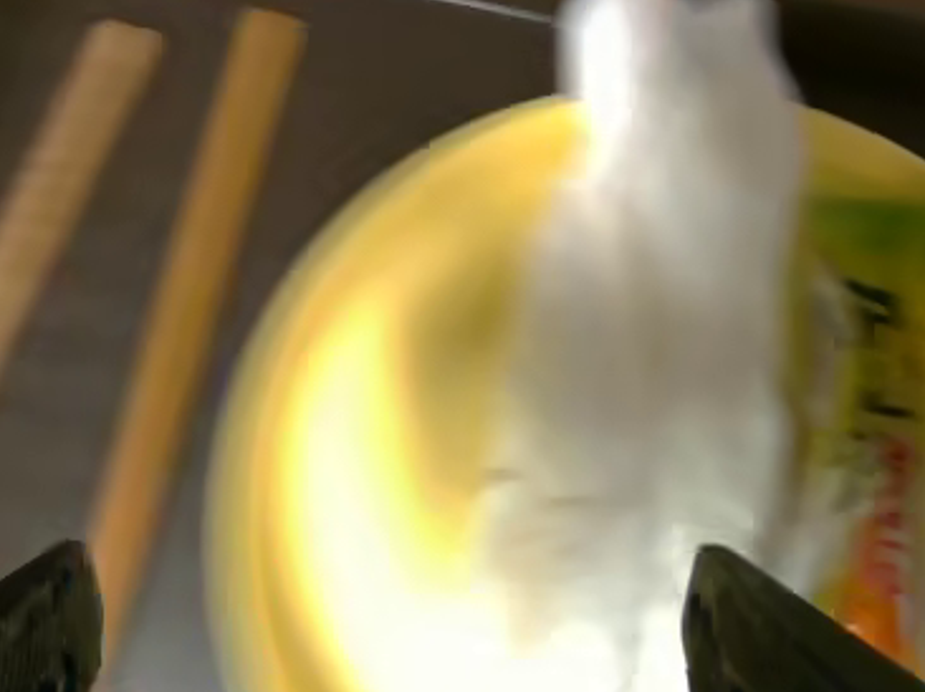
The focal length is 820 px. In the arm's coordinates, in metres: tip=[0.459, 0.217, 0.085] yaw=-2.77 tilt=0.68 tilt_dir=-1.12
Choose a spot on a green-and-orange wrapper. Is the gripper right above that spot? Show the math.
Green-and-orange wrapper: pixel (895, 423)
Spot straight below the gripper: (408, 576)
Offset right in the image ≈ 0.105 m
Offset up in the image ≈ 0.032 m
Image right, in the arm's axes = (cos(yaw), sin(yaw)) = (cos(-2.77), sin(-2.77)) = (-0.932, -0.363)
Image up, in the arm's axes = (-sin(yaw), cos(yaw)) = (0.363, -0.932)
Move = offset right * image right + offset up * image up = 0.105 * (-0.932, -0.363) + 0.032 * (0.363, -0.932) = (-0.086, -0.068) m
New position = tip + move = (0.459, 0.217) + (-0.086, -0.068) = (0.373, 0.149) m
Distance to move = sqrt((-0.086)^2 + (-0.068)^2) = 0.110 m
Lined up (within 0.02 m)? 0.110 >= 0.02, so no
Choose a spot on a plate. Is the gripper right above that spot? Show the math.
Plate: pixel (342, 526)
Spot straight below the gripper: (408, 576)
Offset right in the image ≈ -0.014 m
Offset up in the image ≈ 0.011 m
Image right, in the arm's axes = (cos(yaw), sin(yaw)) = (cos(-2.77), sin(-2.77)) = (-0.932, -0.363)
Image up, in the arm's axes = (-sin(yaw), cos(yaw)) = (0.363, -0.932)
Move = offset right * image right + offset up * image up = -0.014 * (-0.932, -0.363) + 0.011 * (0.363, -0.932) = (0.017, -0.005) m
New position = tip + move = (0.459, 0.217) + (0.017, -0.005) = (0.476, 0.212) m
Distance to move = sqrt(0.017^2 + (-0.005)^2) = 0.018 m
Lined up (within 0.02 m)? 0.018 < 0.02, so yes
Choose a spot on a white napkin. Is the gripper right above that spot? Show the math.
White napkin: pixel (643, 375)
Spot straight below the gripper: (408, 576)
Offset right in the image ≈ 0.052 m
Offset up in the image ≈ 0.042 m
Image right, in the arm's axes = (cos(yaw), sin(yaw)) = (cos(-2.77), sin(-2.77)) = (-0.932, -0.363)
Image up, in the arm's axes = (-sin(yaw), cos(yaw)) = (0.363, -0.932)
Move = offset right * image right + offset up * image up = 0.052 * (-0.932, -0.363) + 0.042 * (0.363, -0.932) = (-0.033, -0.058) m
New position = tip + move = (0.459, 0.217) + (-0.033, -0.058) = (0.426, 0.159) m
Distance to move = sqrt((-0.033)^2 + (-0.058)^2) = 0.067 m
Lined up (within 0.02 m)? 0.067 >= 0.02, so no
